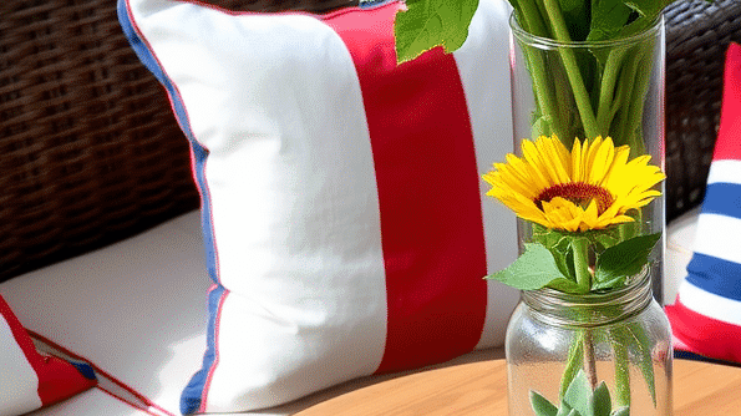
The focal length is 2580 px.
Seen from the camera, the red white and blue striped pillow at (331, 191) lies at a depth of two hundred twenty-nine centimetres.
